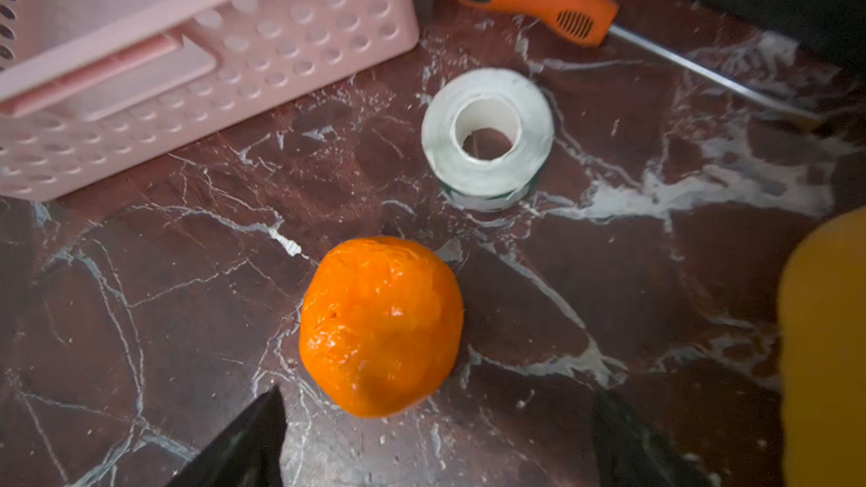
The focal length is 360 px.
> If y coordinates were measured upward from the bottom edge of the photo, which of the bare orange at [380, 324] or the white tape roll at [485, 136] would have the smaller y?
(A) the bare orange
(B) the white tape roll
(A)
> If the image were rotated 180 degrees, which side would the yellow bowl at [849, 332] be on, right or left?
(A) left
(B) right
(A)
